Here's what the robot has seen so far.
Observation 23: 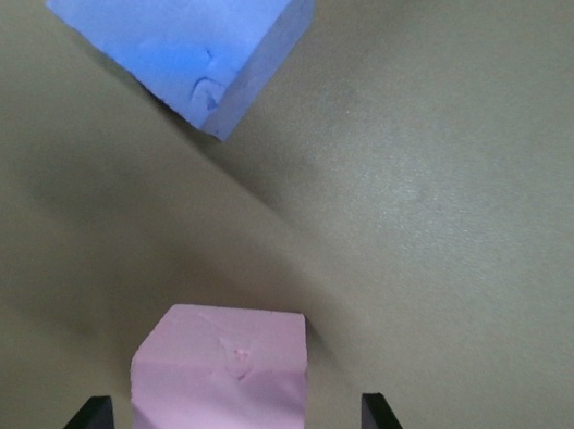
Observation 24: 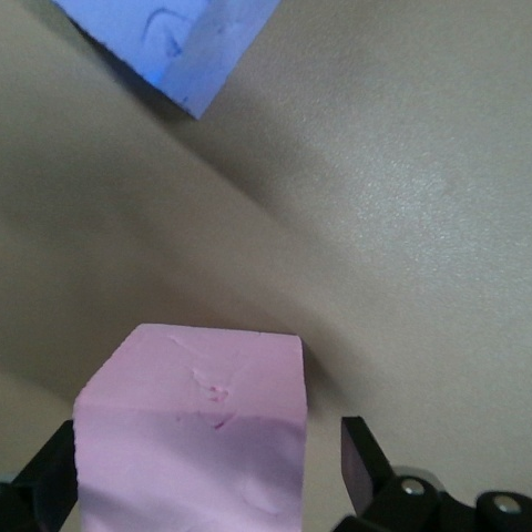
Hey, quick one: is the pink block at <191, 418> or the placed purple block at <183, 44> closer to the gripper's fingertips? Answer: the pink block
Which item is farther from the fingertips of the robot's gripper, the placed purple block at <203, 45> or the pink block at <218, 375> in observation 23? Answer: the placed purple block
